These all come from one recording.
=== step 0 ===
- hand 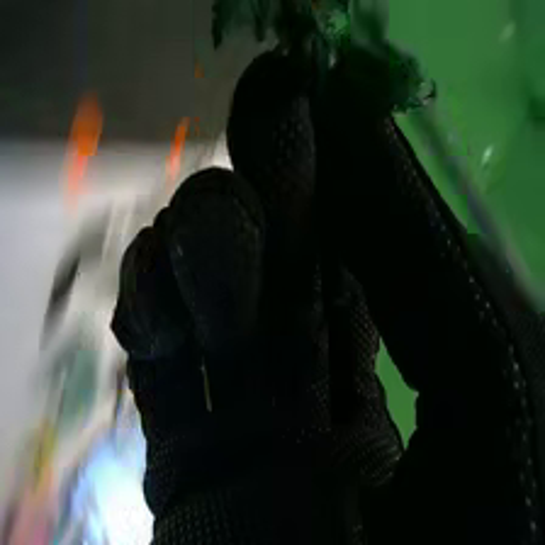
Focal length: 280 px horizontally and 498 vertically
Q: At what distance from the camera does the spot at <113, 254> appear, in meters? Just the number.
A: 0.206
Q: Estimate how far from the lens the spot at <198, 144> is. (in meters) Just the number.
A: 0.241
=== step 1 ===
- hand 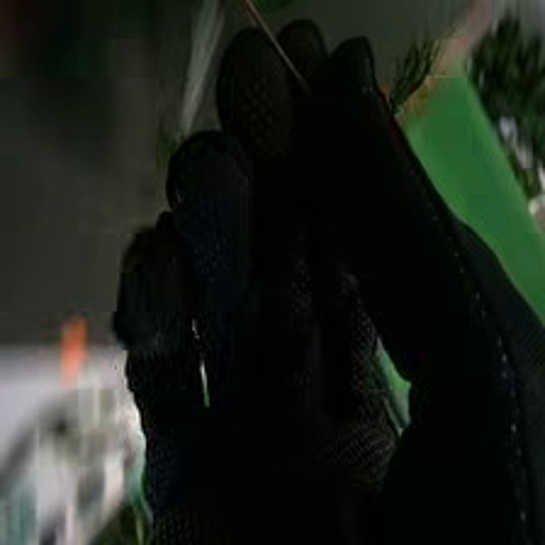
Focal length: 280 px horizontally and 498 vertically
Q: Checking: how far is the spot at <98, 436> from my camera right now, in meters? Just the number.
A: 0.258
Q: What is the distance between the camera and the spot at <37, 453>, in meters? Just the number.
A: 0.204
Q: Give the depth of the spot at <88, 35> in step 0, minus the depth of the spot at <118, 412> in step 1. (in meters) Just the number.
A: -0.140
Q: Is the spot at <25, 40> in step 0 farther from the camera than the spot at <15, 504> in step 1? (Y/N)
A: N
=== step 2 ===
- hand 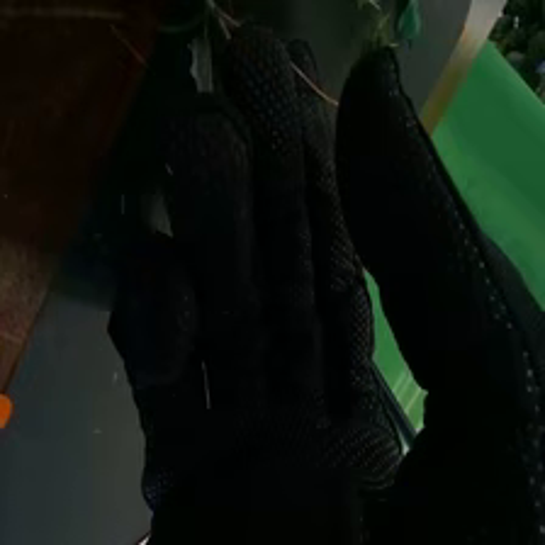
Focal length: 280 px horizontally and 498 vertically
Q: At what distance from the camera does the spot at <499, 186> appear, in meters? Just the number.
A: 1.069
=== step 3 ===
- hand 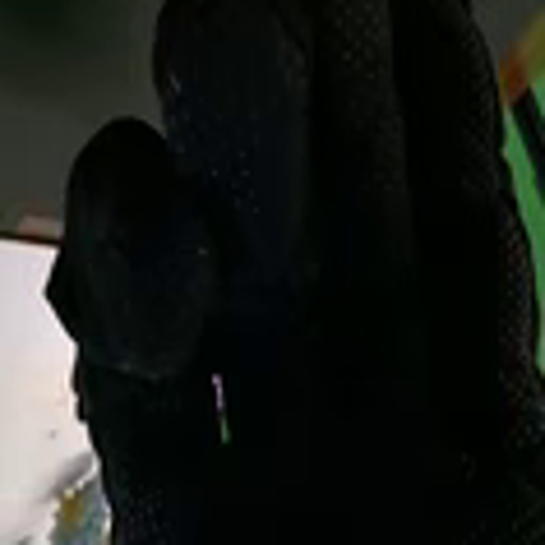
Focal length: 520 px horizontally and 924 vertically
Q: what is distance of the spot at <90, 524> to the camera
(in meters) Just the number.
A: 0.320
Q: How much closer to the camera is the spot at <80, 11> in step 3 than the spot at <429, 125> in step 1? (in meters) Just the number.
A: 1.122
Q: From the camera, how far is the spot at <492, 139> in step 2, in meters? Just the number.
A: 1.087
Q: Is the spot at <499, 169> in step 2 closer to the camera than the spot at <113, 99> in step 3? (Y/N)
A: N
